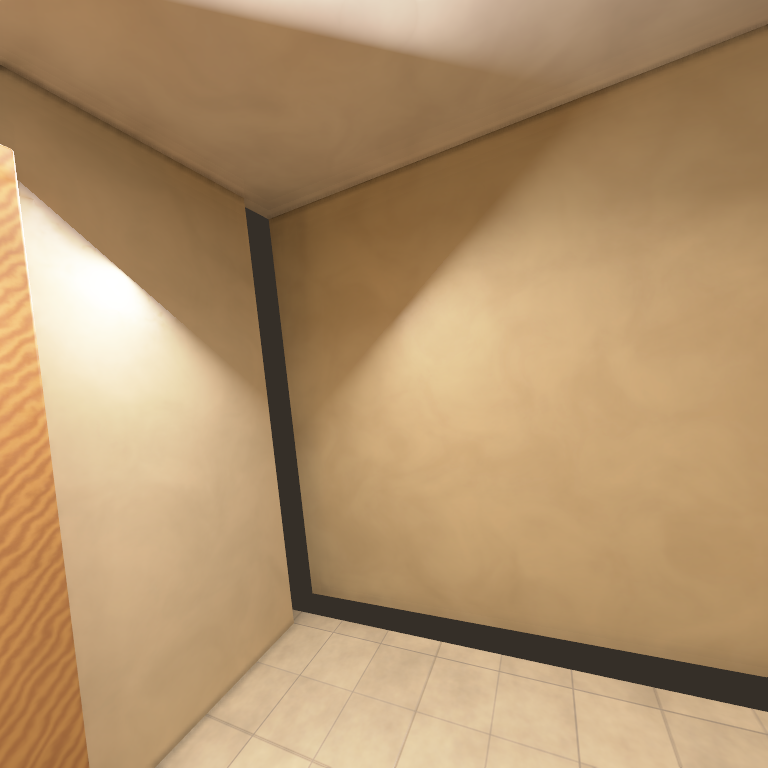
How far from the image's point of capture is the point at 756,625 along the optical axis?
1.427m

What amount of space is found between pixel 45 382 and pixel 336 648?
5.880ft

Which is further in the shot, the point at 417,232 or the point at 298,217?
the point at 298,217

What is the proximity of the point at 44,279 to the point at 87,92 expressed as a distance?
719 mm

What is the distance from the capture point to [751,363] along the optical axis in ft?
4.558

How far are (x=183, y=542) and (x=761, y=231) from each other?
8.802 feet

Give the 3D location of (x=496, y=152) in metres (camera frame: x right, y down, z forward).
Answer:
(0.560, -1.152, 1.738)

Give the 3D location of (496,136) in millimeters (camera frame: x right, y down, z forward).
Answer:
(559, -1229, 1734)

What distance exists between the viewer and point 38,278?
1.176 meters

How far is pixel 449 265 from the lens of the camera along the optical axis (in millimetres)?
1866

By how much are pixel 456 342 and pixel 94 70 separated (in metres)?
1.759

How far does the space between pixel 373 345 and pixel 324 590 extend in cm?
166.1

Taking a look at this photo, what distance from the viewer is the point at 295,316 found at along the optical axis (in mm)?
2305

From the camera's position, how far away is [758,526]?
140.8 cm

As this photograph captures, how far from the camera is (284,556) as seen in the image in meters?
2.075

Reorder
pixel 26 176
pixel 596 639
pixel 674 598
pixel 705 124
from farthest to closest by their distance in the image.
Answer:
pixel 596 639
pixel 674 598
pixel 705 124
pixel 26 176

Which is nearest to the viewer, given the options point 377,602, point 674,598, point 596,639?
point 674,598

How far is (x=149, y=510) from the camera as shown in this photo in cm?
142.0

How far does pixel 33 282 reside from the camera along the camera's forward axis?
1163 mm

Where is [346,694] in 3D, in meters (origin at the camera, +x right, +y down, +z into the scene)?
(-0.168, 1.393, 1.566)

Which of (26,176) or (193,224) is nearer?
(26,176)

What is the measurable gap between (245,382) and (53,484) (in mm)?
951

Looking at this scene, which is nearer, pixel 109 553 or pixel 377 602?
pixel 109 553
